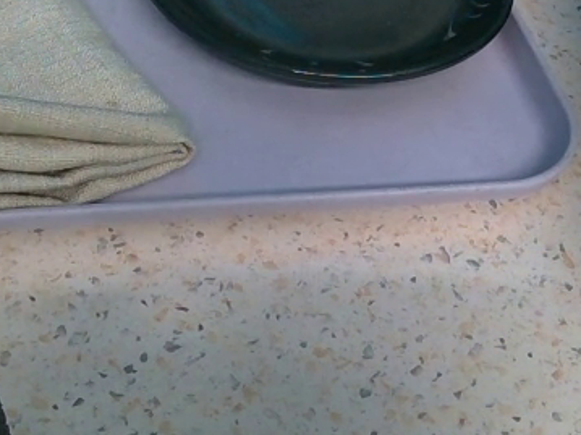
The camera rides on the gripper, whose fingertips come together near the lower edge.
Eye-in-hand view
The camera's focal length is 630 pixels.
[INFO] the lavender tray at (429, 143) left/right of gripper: Right
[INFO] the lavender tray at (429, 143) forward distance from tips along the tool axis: 0.137 m
